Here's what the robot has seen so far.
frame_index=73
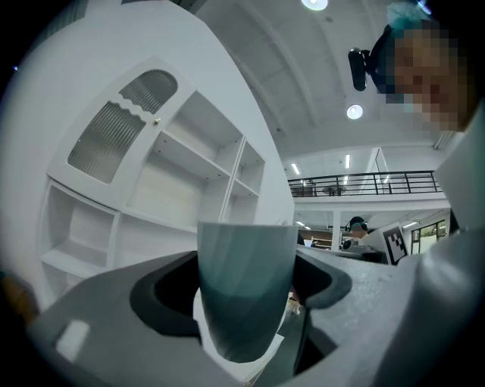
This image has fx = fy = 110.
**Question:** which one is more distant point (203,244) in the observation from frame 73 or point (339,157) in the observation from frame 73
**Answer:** point (339,157) in the observation from frame 73

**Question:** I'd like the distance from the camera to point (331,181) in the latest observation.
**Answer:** 3.63 m

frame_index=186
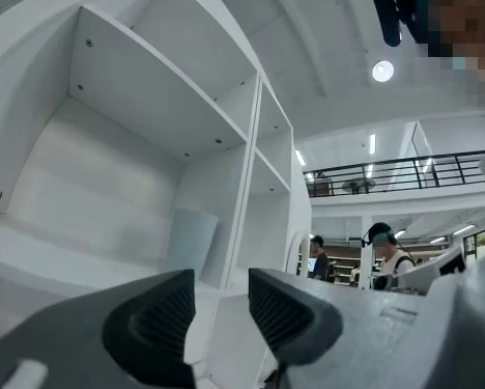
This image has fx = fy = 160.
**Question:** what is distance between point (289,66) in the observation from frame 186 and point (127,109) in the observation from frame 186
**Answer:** 4.42 m

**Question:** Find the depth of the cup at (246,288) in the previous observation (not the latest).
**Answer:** 0.06 m

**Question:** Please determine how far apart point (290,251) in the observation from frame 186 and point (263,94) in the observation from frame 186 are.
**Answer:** 1.17 m

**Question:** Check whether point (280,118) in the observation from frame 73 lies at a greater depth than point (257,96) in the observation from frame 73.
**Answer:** yes

